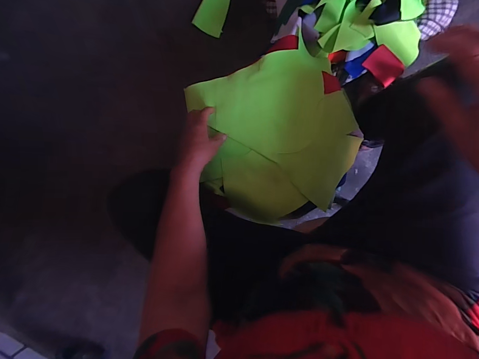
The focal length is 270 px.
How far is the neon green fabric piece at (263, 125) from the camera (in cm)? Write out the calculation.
Endpoints: (250, 64), (324, 210)
True span ≈ 32.1 cm
Span in the image = √((324 - 250)² + (210 - 64)²) = 164 px
Depth = focal length × true span / span in the image = 270 × 32.1 / 164 = 52.8 cm
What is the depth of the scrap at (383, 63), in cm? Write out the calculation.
Endpoints: (371, 53), (396, 79)
True span ≈ 9.1 cm
Span in the image = √((396 - 371)² + (79 - 53)²) = 36 px
Depth = focal length × true span / span in the image = 270 × 9.1 / 36 = 68.2 cm
